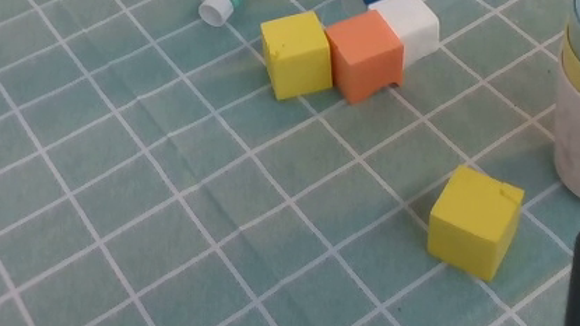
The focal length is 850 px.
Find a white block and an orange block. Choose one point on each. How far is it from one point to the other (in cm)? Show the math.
White block: at (404, 11), depth ≈ 51.7 cm
Orange block: at (368, 51), depth ≈ 48.5 cm
Difference across the image ≈ 3.5 cm
Depth difference = 51.7 - 48.5 = 3.2 cm
Straight-line distance = √(difference across the image² + depth difference²) = √(3.5² + 3.2²) = 4.7 cm
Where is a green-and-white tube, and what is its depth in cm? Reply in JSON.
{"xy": [221, 2], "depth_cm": 55.2}
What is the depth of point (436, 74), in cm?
51.9
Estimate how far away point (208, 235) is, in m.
0.448
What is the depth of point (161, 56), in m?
0.545
